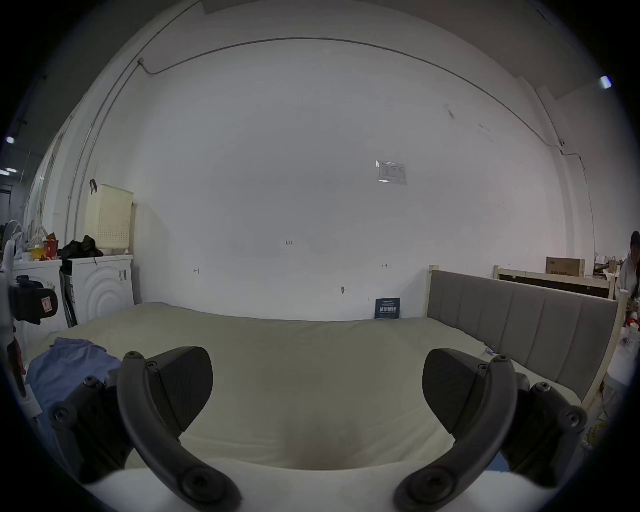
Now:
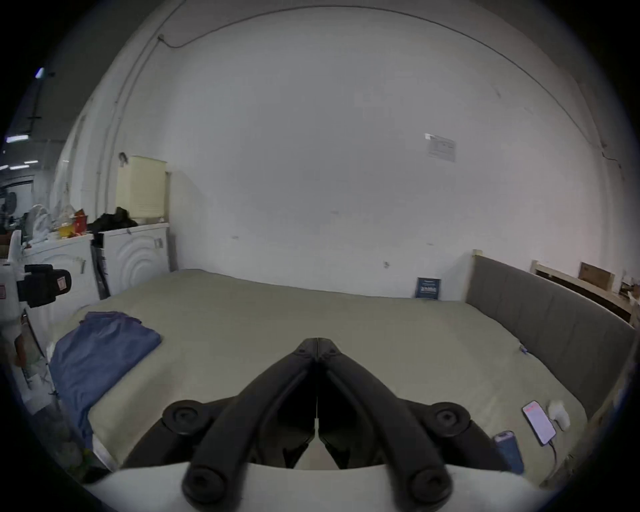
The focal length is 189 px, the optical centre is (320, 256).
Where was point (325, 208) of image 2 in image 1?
[280, 239]
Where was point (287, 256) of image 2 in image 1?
[245, 287]
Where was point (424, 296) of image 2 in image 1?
[384, 316]
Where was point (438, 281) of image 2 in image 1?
[397, 300]
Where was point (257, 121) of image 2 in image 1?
[216, 154]
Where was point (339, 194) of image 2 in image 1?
[292, 224]
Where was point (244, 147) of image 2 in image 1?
[204, 180]
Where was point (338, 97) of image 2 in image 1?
[292, 130]
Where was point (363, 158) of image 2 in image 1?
[314, 188]
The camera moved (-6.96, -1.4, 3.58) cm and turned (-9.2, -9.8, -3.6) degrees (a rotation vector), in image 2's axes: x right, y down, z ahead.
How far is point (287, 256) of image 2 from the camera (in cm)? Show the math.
In image 1: (245, 287)
Lens distortion: small
Corrected for the turn = (245, 287) rotated by (9.2, 9.8, 3.6) degrees = (280, 252)
Shift in x = 280 − 287 = -7 px, too small to triangulate
Estimated depth ≈ 116.1 cm
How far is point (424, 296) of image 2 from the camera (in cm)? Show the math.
In image 1: (384, 316)
Lens distortion: too large to triangulate
Estimated depth ≈ 109.4 cm
